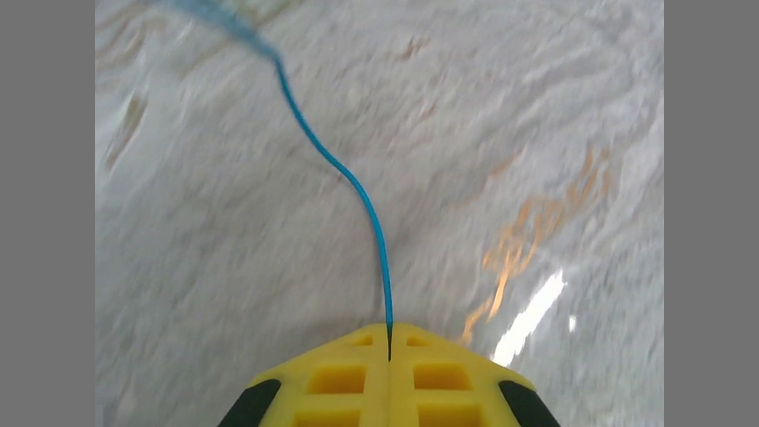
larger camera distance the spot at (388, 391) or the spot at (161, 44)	the spot at (161, 44)
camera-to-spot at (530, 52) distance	11 cm
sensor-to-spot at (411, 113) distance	11 cm
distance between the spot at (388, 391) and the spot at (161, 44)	12 cm
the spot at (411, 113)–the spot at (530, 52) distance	4 cm
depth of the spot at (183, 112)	11 cm
